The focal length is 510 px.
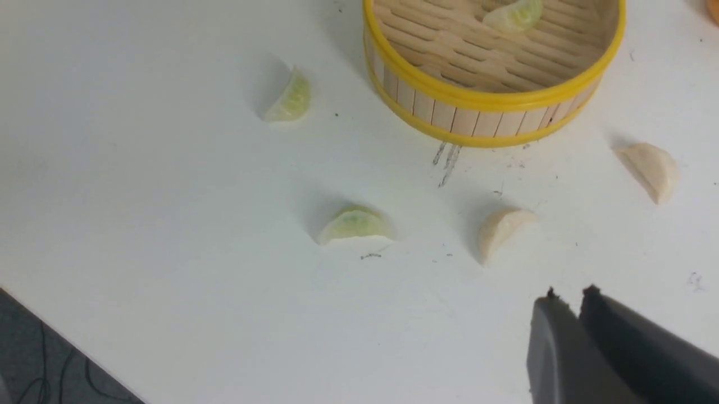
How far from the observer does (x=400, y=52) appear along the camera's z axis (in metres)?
0.457

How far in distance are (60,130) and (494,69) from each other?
0.395 m

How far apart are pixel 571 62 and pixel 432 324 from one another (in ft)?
0.846

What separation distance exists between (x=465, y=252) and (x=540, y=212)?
0.240 ft

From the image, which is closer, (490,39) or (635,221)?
(635,221)

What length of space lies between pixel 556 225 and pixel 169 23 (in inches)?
16.53

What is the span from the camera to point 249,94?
0.479 meters

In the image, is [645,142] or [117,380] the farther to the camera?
[645,142]

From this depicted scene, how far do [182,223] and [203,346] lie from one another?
105mm

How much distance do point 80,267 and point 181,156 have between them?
4.82 inches

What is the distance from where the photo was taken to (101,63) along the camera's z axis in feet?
1.633

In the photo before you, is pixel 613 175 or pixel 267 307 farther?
pixel 613 175

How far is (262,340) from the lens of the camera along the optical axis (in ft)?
1.271

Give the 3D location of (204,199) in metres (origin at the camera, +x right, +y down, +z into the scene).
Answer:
(-0.141, -0.010, 0.436)

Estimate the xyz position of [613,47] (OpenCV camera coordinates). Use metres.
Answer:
(0.195, -0.131, 0.410)

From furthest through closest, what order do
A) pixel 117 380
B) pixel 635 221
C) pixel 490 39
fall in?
pixel 490 39 → pixel 635 221 → pixel 117 380

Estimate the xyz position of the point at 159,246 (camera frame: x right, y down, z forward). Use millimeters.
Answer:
(-173, 29, 420)

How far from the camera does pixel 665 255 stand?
40.5 cm

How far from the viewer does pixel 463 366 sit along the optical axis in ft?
1.232

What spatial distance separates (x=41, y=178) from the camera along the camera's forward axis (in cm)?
44.9

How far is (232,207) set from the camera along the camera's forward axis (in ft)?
1.419

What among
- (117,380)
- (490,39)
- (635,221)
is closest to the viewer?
(117,380)

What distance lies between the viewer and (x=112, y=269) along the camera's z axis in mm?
414
